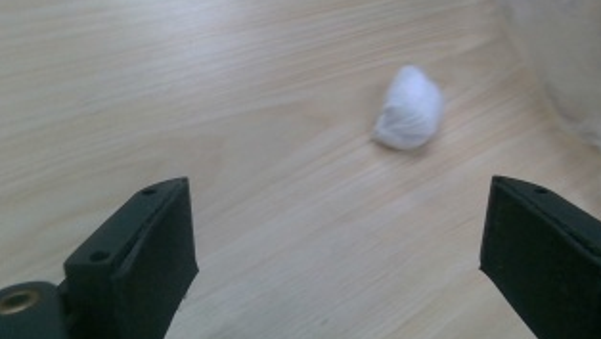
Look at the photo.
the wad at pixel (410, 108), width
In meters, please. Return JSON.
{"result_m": 0.027}

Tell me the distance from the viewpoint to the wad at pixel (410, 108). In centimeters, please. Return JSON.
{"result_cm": 18.9}

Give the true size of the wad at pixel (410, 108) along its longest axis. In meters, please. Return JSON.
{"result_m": 0.039}

